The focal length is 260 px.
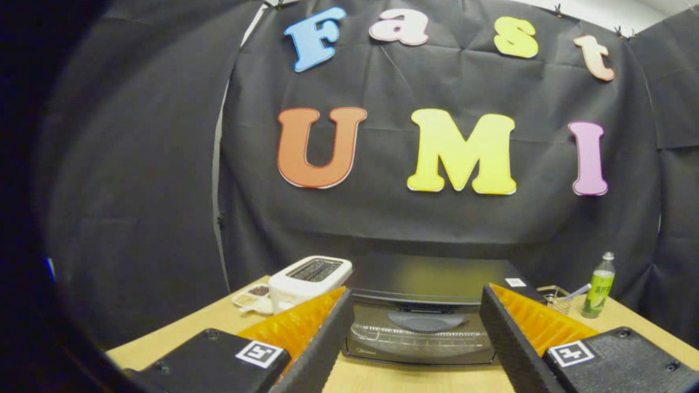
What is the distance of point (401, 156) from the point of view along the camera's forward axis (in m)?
0.797

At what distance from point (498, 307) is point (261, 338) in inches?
4.35

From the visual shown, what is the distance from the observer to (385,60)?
0.854 metres

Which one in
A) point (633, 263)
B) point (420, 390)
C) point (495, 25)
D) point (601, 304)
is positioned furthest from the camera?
point (495, 25)

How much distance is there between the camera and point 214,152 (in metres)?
0.930

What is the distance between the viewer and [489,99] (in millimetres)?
762

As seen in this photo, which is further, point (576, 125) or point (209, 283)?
point (209, 283)

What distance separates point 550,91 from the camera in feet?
2.264

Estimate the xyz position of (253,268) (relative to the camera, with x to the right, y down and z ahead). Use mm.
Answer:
(-366, 294, 888)

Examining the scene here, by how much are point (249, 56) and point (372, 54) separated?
555 millimetres

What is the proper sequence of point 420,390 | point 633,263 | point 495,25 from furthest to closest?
point 495,25 → point 633,263 → point 420,390

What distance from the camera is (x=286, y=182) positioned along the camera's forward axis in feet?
2.836

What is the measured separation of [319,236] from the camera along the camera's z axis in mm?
818

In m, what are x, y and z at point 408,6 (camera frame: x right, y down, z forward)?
(0.184, -0.998, 0.872)

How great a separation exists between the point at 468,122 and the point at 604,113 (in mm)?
585

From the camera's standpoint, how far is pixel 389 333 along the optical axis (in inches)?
14.20

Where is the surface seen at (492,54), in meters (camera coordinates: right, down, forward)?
(0.507, -0.647, 0.762)

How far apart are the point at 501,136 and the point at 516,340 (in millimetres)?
843

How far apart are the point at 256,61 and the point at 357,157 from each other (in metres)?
0.704

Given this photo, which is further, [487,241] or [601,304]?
[487,241]

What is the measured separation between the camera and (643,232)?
0.495 meters

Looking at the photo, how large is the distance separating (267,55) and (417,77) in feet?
2.182

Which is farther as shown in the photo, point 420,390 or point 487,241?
point 487,241
